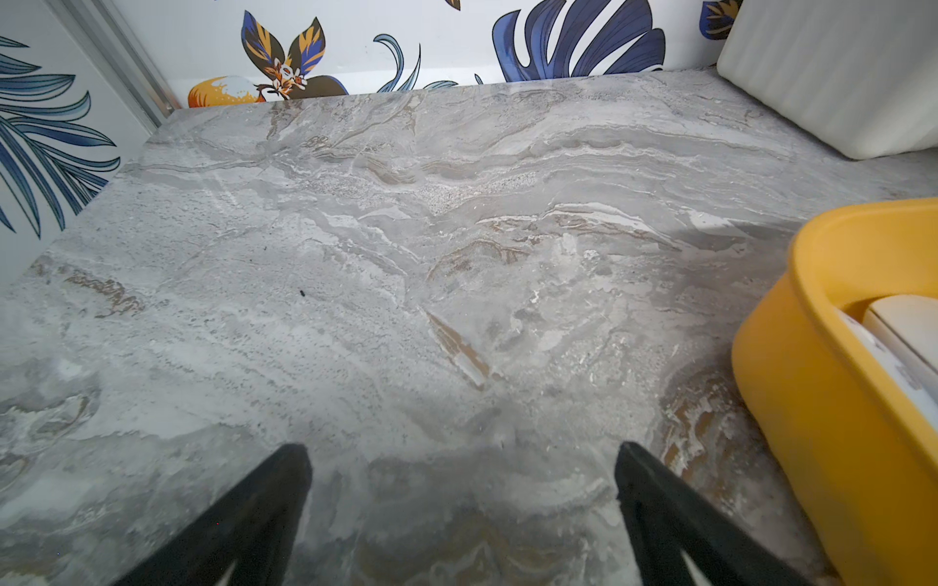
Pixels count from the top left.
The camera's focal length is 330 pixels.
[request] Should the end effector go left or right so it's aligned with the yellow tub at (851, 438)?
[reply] Right
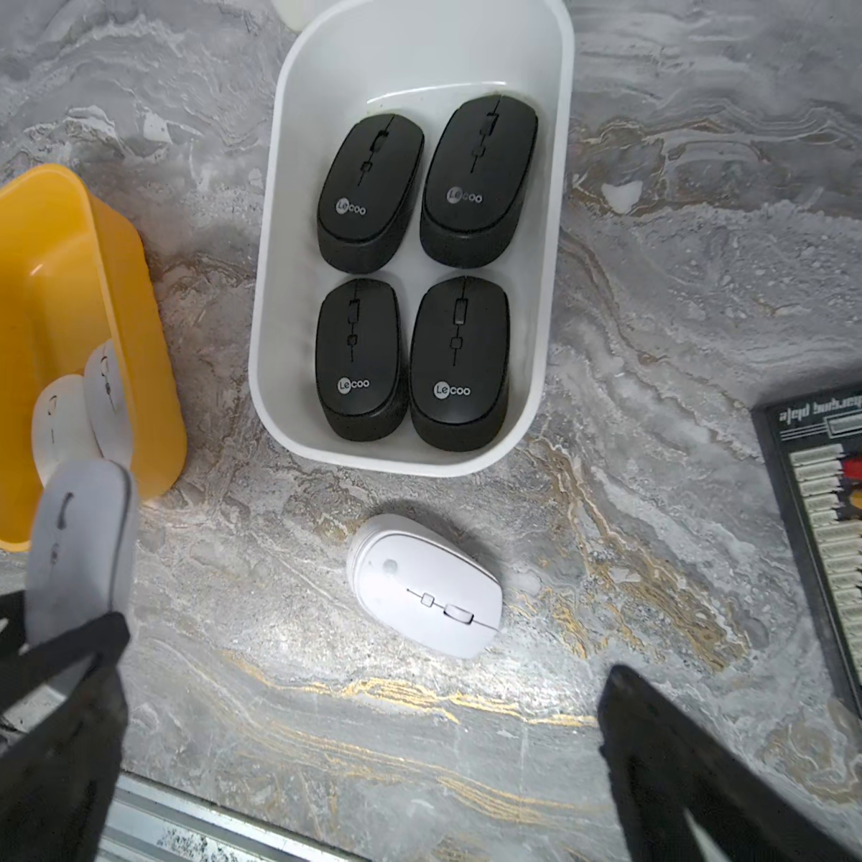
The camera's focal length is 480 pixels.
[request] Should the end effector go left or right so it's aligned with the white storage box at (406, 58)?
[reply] Right
